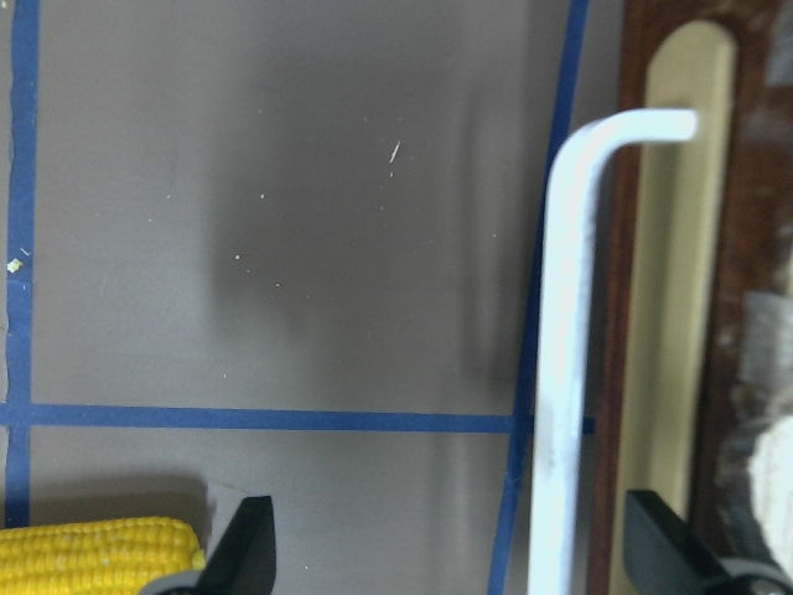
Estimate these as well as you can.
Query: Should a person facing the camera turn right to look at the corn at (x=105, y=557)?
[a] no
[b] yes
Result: b
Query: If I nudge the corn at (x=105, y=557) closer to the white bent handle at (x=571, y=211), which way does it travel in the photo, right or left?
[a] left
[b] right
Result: b
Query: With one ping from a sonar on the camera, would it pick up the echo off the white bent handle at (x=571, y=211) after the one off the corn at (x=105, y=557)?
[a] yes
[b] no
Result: b
